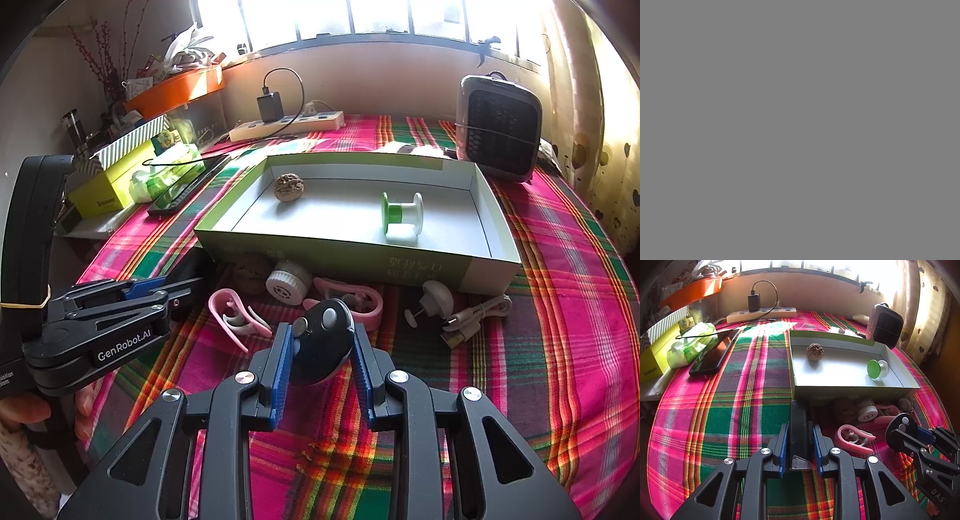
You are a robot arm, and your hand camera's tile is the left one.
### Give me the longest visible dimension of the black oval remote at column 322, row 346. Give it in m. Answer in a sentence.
The maximum extent of the black oval remote at column 322, row 346 is roughly 0.039 metres.

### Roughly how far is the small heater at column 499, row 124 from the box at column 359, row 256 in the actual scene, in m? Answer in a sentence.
The vector from the small heater at column 499, row 124 to the box at column 359, row 256 has a length of 0.253 metres.

